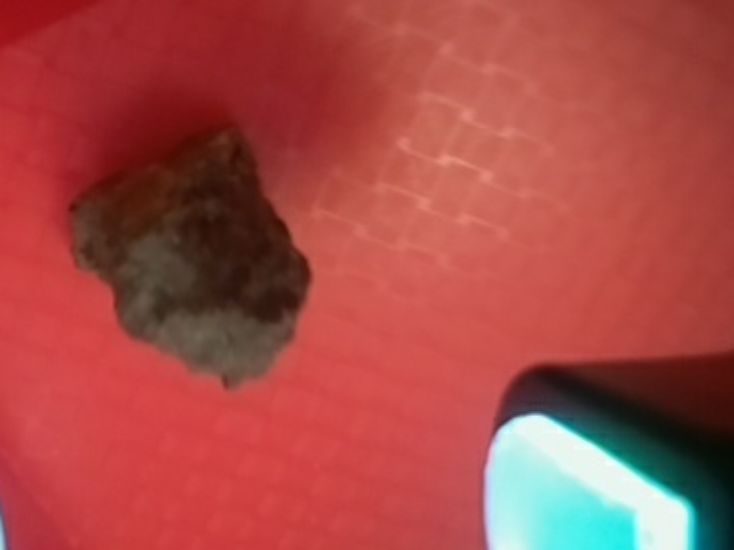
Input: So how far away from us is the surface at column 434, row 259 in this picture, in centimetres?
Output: Approx. 13.1 centimetres.
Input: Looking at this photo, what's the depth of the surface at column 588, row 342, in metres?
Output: Approx. 0.150 metres.
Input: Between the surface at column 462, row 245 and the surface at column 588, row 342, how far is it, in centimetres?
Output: Approx. 3.9 centimetres.
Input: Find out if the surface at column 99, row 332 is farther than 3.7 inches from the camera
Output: Yes.
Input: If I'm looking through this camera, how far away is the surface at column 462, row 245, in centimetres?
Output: Approx. 13.1 centimetres.
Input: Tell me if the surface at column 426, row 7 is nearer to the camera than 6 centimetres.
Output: No.
